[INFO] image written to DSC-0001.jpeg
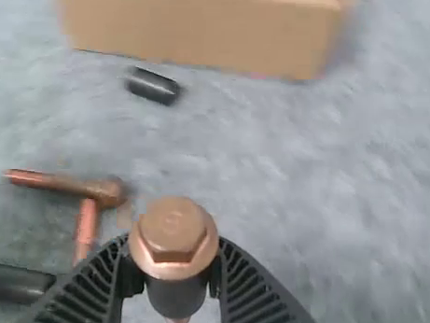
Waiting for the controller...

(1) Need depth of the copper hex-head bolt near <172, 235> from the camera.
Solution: 0.104 m
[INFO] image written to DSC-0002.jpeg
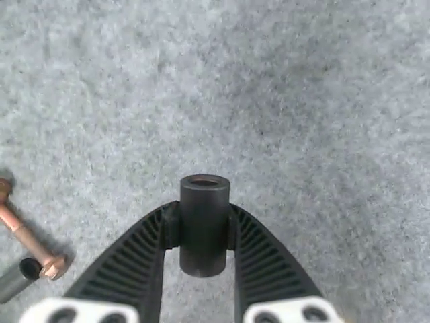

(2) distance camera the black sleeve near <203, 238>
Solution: 0.119 m
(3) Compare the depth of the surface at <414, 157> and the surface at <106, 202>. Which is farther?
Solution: The surface at <106, 202>
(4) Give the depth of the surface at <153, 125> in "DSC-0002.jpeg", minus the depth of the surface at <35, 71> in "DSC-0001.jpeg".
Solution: -0.090 m
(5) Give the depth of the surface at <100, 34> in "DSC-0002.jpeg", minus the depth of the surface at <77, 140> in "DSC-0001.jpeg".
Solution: -0.061 m
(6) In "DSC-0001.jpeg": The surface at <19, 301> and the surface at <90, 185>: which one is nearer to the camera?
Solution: The surface at <19, 301>
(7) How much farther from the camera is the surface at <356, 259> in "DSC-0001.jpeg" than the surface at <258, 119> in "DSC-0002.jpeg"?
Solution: 0.039 m
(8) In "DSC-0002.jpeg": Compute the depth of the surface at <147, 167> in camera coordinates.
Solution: 0.214 m
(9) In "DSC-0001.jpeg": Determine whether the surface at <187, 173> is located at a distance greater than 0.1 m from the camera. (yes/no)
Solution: Yes
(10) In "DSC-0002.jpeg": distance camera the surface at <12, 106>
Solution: 0.224 m
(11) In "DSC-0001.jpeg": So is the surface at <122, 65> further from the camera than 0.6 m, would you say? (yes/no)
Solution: No
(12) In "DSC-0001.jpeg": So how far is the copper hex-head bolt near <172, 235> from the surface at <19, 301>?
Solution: 0.146 m
